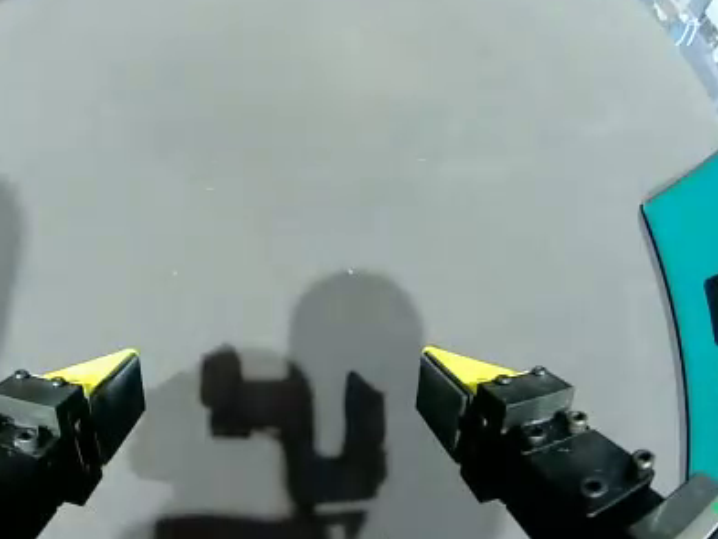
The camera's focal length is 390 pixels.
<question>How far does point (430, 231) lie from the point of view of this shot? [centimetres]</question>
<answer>~23.1 centimetres.</answer>
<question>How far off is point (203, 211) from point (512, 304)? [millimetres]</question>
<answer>~196 millimetres.</answer>
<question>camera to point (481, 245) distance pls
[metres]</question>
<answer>~0.235 metres.</answer>
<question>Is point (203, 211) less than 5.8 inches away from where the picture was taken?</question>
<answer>Nope.</answer>
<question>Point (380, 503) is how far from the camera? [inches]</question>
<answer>~7.5 inches.</answer>
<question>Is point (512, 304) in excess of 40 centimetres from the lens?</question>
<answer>Nope.</answer>
